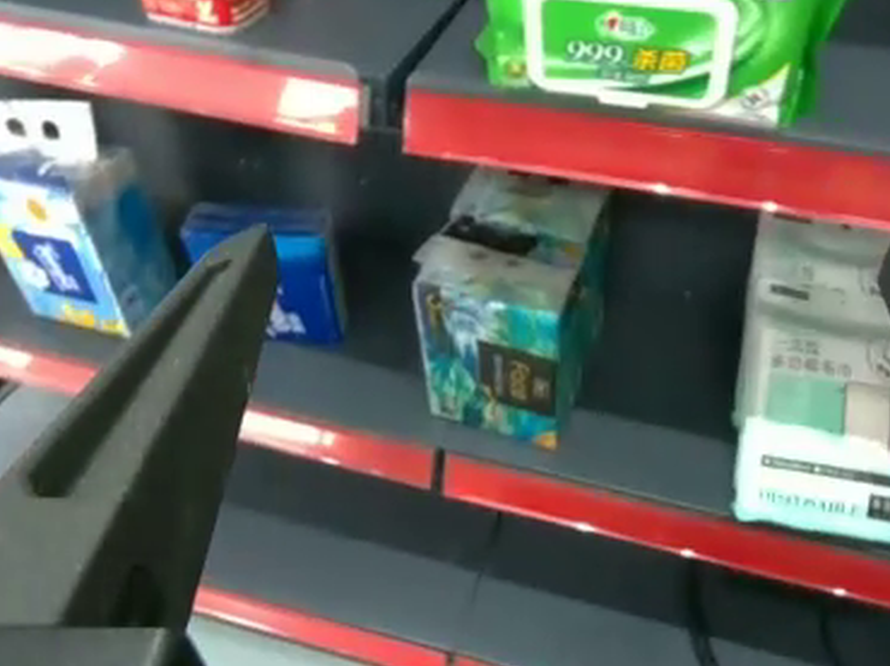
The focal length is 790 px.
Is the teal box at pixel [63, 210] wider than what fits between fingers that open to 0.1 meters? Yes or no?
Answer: Yes.
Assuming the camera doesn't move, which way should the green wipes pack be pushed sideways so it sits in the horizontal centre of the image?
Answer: Left.
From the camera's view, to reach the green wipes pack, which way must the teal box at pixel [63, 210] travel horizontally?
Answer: Right.
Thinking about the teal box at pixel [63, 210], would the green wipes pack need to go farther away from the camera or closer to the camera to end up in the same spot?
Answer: Farther.
